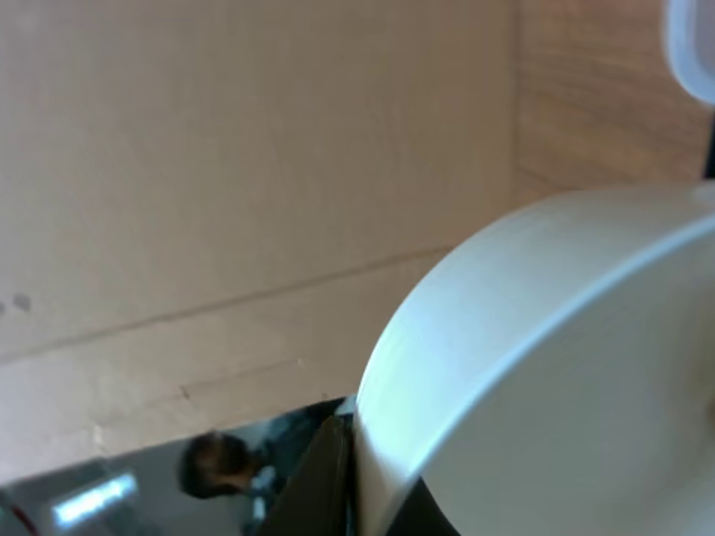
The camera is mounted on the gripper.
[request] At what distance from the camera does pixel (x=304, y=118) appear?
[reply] About 0.388 metres.
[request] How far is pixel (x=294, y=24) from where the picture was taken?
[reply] About 0.357 metres.
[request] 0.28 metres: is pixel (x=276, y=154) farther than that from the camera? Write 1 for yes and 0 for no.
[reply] 1
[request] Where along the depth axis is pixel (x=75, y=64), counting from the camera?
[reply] About 0.329 metres.
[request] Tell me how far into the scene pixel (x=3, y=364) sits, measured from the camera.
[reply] About 0.405 metres.
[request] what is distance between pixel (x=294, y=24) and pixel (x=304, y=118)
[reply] About 0.068 metres.
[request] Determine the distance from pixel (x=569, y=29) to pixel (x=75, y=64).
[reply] About 0.339 metres.
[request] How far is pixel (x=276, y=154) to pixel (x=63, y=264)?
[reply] About 0.191 metres.
